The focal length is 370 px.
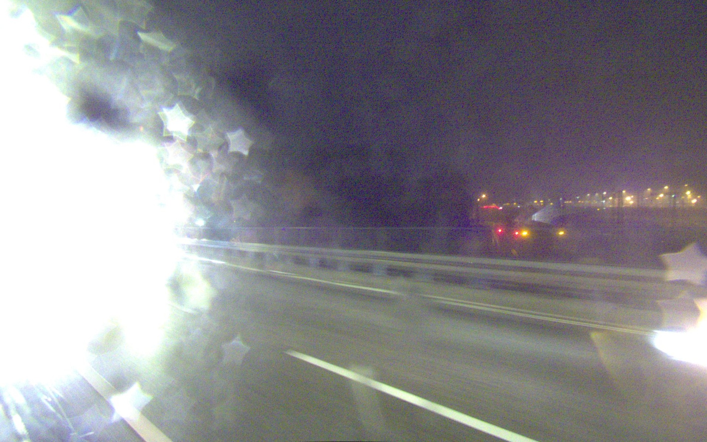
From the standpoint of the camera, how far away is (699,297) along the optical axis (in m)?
5.80

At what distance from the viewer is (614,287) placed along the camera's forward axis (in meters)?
6.59

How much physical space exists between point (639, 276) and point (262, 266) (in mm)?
9896

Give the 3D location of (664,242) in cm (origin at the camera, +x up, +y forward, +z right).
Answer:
(-45, 746, 642)

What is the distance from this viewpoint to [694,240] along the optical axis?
722cm

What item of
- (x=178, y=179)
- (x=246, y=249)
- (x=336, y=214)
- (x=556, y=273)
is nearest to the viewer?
(x=556, y=273)

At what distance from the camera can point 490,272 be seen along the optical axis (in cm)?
699

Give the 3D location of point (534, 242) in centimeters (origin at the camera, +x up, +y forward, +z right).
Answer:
(-55, 917, 464)

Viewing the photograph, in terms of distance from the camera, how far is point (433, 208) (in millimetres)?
47848

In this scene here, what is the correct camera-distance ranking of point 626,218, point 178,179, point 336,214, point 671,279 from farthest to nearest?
point 626,218, point 336,214, point 178,179, point 671,279

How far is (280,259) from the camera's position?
13373 mm

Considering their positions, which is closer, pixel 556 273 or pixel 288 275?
pixel 556 273

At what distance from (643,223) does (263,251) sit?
1045 centimetres

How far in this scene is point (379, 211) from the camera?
2555 inches

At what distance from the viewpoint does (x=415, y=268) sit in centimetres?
973

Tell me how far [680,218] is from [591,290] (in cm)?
265

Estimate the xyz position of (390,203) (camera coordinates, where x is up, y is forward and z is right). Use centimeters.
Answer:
(266, 6336, 732)

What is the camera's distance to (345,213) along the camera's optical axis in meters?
48.7

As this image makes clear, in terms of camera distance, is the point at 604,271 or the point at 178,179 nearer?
the point at 604,271

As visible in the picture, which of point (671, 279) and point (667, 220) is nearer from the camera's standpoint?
point (671, 279)

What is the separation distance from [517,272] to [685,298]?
2451mm

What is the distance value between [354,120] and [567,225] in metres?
8.24

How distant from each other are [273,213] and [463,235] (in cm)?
3058
